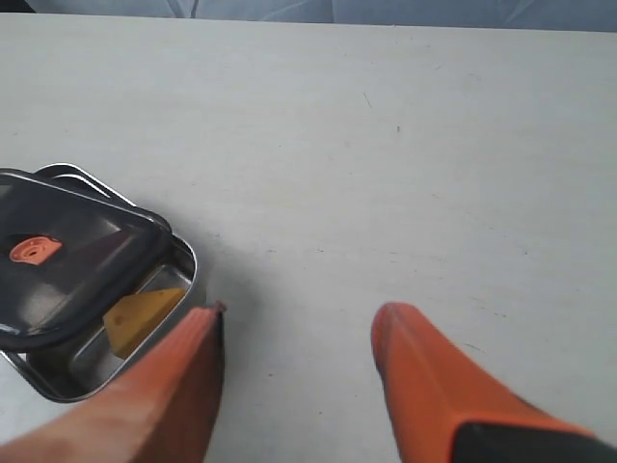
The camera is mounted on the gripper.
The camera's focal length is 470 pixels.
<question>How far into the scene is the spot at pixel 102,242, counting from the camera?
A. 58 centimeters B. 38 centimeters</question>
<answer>B</answer>
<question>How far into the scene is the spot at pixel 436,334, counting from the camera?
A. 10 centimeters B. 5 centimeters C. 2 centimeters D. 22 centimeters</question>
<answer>A</answer>
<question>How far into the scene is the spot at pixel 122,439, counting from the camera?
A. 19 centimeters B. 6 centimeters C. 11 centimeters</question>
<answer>B</answer>
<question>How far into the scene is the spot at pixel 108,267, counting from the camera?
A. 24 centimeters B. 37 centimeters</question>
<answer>B</answer>
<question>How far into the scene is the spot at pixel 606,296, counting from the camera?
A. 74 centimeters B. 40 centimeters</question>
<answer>B</answer>
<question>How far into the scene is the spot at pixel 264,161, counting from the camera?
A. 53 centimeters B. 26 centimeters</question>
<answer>A</answer>
